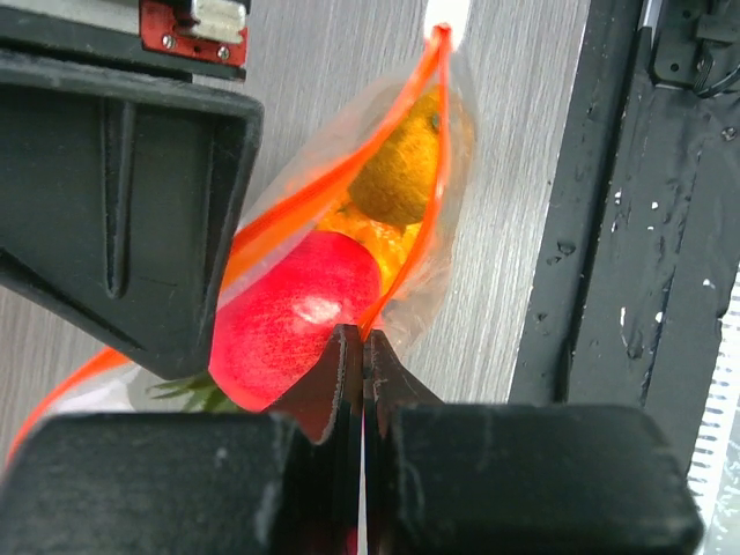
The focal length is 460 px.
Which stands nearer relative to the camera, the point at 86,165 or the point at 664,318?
the point at 86,165

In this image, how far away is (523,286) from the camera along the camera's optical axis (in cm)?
35.8

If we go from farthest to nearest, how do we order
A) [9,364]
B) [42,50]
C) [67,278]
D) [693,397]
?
1. [9,364]
2. [693,397]
3. [67,278]
4. [42,50]

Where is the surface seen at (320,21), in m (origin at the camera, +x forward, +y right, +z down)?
(0.367, -0.041, -0.211)

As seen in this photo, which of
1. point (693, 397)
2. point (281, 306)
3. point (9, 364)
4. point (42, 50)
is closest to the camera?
point (42, 50)

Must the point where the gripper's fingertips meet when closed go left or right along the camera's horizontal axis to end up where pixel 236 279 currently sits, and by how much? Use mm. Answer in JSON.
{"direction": "left", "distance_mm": 42}

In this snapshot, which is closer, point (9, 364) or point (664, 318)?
point (664, 318)

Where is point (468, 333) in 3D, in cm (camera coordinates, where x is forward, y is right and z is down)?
(36.2, 7.8, 4.3)

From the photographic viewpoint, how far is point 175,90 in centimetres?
8.1

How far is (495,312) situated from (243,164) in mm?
298

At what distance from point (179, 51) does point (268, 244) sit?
0.08 metres

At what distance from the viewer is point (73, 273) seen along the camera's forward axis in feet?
0.32

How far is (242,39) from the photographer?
0.271 feet

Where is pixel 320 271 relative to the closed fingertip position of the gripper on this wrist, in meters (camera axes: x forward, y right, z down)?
(0.011, -0.014, -0.021)

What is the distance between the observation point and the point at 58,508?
0.098 ft

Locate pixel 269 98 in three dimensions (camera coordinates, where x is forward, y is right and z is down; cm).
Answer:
(37.1, -8.3, -14.9)

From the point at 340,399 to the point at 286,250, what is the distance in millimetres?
83

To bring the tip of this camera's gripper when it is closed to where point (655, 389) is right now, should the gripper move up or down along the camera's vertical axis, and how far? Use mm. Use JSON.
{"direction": "down", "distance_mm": 66}

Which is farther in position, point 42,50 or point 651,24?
point 651,24

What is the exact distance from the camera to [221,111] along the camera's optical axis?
0.283 feet

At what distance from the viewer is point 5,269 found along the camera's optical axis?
0.09 meters

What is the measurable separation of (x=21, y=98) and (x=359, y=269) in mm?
109

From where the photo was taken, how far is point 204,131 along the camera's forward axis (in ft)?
0.32

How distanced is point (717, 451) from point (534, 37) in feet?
1.15

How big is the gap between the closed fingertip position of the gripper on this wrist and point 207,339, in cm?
4.9

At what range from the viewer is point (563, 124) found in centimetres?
35.4

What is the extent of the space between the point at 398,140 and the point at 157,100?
0.10m
